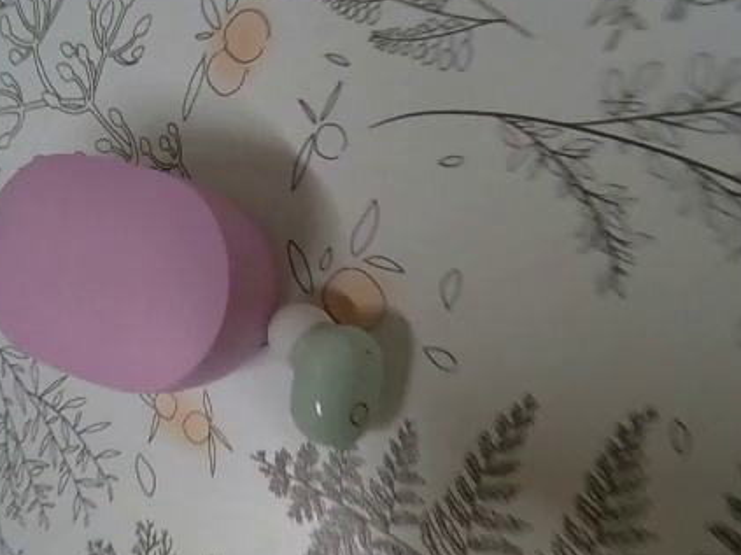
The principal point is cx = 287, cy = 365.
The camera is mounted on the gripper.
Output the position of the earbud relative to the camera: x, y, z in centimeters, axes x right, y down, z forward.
[0.8, -0.1, 11.8]
